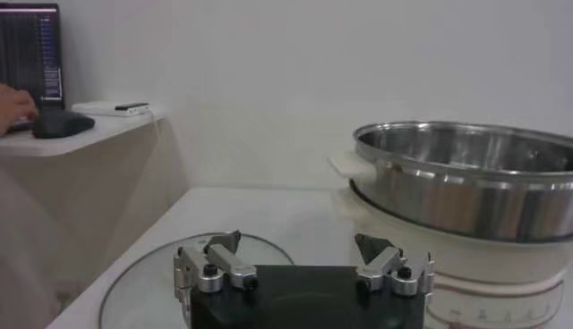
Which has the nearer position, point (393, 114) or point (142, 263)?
point (142, 263)

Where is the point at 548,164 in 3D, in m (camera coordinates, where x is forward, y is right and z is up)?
(0.407, 0.364, 0.001)

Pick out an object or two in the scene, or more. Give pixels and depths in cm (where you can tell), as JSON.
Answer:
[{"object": "shiny steamer", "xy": [466, 180], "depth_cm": 28.7}, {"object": "glass cover", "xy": [134, 287]}]

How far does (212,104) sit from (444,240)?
0.612m

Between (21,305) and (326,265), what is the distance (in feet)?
3.789

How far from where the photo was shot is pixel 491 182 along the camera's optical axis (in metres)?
0.278

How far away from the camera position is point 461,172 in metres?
0.288

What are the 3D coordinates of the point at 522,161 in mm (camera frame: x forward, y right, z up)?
(443, 357, 7)

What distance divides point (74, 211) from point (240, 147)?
57.0cm

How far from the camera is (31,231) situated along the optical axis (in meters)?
0.927

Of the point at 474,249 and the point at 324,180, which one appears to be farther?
the point at 324,180

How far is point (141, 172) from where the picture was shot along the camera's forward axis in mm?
829

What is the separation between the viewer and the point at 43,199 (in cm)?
88.7

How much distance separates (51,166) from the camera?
846mm

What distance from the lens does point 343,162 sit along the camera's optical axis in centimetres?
38.7

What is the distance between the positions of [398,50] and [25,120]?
0.766 m

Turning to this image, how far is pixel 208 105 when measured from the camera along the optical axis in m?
0.752
